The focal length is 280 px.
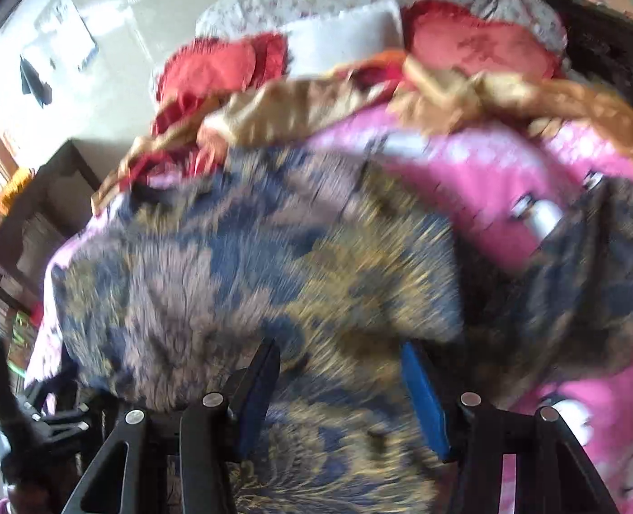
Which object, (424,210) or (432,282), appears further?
(424,210)

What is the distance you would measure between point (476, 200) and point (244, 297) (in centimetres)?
15.8

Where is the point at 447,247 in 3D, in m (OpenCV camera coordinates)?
(0.063, -0.005, 0.125)

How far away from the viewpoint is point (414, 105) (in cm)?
23.3

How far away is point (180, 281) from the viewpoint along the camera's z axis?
7.31 inches

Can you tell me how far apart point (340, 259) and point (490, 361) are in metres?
0.088

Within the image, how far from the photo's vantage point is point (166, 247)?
0.209 meters

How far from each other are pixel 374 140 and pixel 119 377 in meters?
0.298

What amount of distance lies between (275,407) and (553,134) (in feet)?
1.374

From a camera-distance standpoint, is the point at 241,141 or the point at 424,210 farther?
the point at 241,141

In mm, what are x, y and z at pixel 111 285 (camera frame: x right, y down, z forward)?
(-203, 24, 220)

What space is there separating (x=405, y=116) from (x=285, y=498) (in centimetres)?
31.0

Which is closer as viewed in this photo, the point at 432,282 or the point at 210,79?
the point at 432,282

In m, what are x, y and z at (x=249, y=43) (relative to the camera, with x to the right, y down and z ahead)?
(-0.167, -0.507, 0.503)

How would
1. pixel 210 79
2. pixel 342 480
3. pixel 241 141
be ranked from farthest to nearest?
pixel 210 79, pixel 241 141, pixel 342 480

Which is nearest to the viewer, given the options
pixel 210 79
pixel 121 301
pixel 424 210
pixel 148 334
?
pixel 424 210

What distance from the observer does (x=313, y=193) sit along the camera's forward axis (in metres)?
0.178

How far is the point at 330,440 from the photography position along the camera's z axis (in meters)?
0.108

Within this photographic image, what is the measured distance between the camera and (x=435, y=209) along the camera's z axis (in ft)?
0.486

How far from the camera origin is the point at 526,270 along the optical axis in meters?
0.116

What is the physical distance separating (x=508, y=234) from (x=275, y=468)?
7.65 inches

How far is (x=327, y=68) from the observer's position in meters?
0.492

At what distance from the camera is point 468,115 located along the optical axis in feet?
0.647
